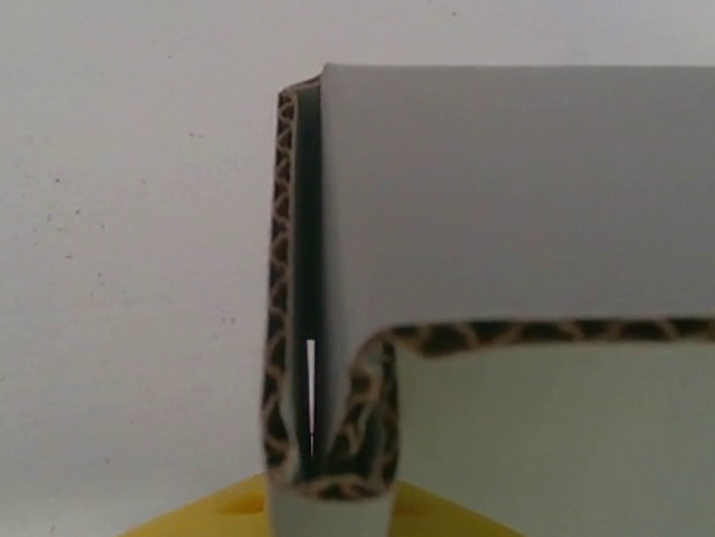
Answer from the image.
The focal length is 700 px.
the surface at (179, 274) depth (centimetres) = 18
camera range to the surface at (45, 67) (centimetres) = 17
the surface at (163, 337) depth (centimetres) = 17
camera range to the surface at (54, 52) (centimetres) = 18
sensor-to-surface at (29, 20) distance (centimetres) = 18
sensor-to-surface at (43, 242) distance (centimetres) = 16
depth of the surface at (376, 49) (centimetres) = 24
